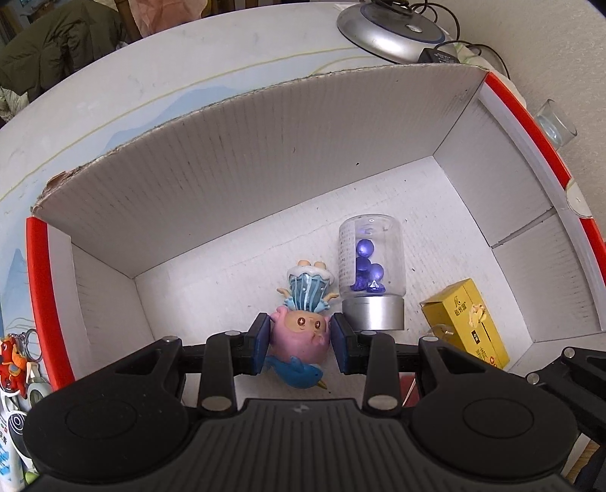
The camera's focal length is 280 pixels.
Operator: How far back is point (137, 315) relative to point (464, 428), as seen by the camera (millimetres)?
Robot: 116
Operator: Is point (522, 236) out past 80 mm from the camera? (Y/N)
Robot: Y
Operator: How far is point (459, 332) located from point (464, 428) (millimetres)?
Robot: 128
